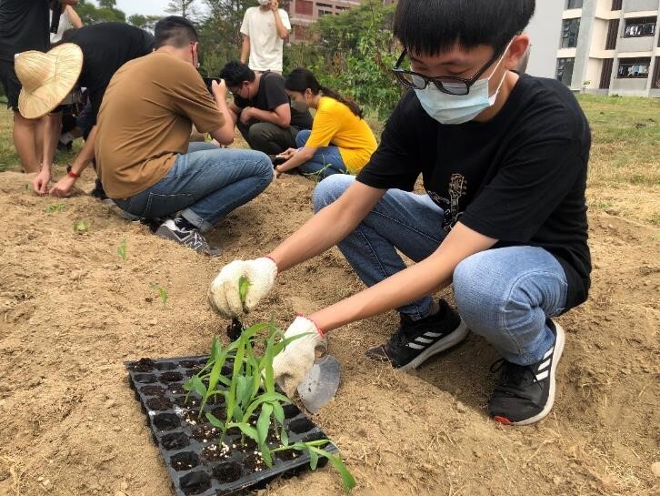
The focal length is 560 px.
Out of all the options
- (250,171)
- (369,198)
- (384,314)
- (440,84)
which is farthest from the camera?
(250,171)

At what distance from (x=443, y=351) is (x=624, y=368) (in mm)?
646

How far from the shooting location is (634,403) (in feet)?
6.28

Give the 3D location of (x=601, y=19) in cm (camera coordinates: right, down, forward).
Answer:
(1284, -1079, 2655)

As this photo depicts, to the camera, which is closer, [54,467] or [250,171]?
[54,467]

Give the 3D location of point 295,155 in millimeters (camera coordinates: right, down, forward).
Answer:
(-276, -732, 4430)

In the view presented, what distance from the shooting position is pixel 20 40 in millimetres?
4367

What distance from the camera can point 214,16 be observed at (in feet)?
65.9

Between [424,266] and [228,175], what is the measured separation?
6.54 feet

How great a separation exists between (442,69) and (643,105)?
45.7 feet

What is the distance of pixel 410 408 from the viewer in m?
1.67

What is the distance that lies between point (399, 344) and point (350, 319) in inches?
25.7

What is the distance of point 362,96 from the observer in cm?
643

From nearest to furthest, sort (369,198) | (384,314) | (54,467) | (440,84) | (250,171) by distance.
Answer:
1. (54,467)
2. (440,84)
3. (369,198)
4. (384,314)
5. (250,171)

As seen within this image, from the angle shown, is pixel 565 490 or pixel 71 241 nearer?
pixel 565 490

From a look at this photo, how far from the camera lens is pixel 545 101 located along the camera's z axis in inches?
63.9

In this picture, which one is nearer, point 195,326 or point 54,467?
point 54,467

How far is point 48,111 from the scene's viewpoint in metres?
3.62

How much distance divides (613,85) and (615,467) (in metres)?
29.3

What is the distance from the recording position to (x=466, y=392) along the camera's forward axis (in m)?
2.06

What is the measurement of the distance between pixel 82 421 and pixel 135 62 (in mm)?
2271

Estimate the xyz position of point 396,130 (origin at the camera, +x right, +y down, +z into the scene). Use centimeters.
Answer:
(23, -41, 195)

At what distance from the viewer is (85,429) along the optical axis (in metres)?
1.43
